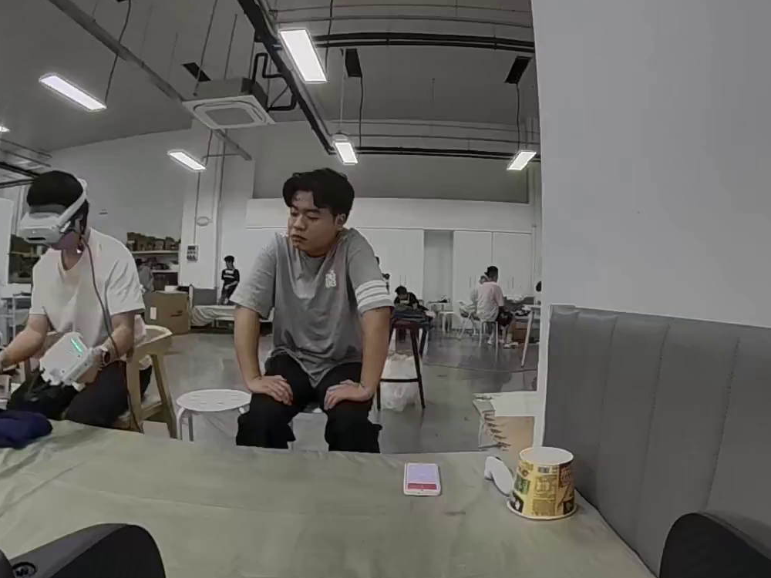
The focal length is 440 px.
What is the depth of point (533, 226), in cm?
811.4
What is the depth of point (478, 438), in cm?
269.7
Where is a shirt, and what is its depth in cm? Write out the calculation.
Location: (310, 295)
Opposite edges: (276, 352), (363, 237)
Size in the image = sqrt((363 - 276)^2 + (352 - 237)^2) = 144 px
Actual size ≈ 51.2 cm
Depth = focal length * actual size / size in the image = 440 * 51.2 / 144 = 156.4 cm
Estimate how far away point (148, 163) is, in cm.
786.3
